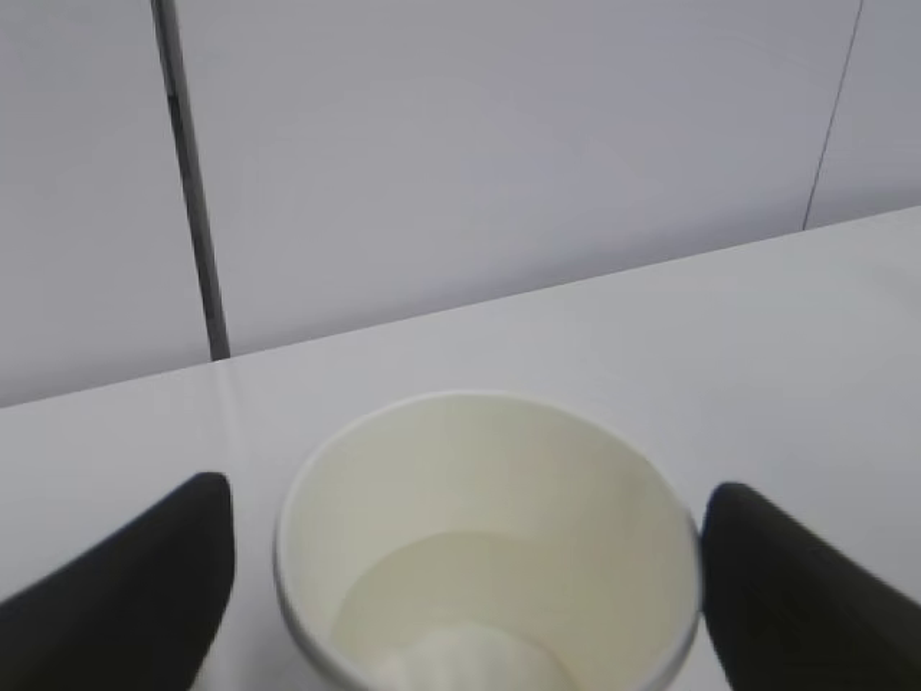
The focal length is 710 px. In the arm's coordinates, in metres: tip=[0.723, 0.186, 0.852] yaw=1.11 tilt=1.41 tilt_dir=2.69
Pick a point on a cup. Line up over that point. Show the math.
Cup: at (491, 554)
Going straight down, the gripper lands: below the picture
Offset right in the picture ≈ 0.005 m
Offset up in the picture ≈ 0.041 m
Picture right, in the arm's axes = (cos(yaw), sin(yaw)) = (cos(1.11), sin(1.11)) = (0.445, 0.896)
Picture up, in the arm's axes = (-sin(yaw), cos(yaw)) = (-0.896, 0.445)
Move = offset right * picture right + offset up * picture up = 0.005 * (0.445, 0.896) + 0.041 * (-0.896, 0.445) = (-0.035, 0.023) m
Goal = tip + move = (0.723, 0.186) + (-0.035, 0.023) = (0.688, 0.209) m
Distance to move = sqrt((-0.035)^2 + 0.023^2) = 0.042 m
Already lined up (within 0.02 m)? 0.042 >= 0.02, so no
